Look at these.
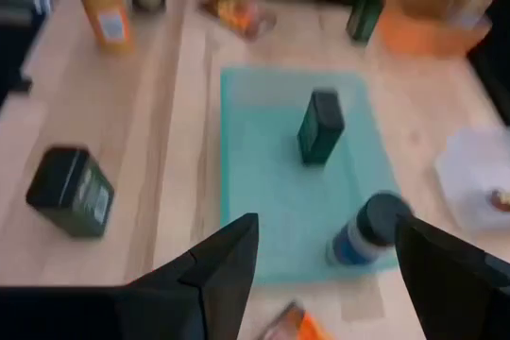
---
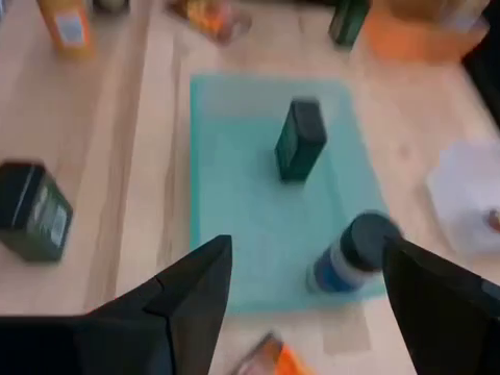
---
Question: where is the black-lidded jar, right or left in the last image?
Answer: right

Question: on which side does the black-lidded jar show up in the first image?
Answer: right

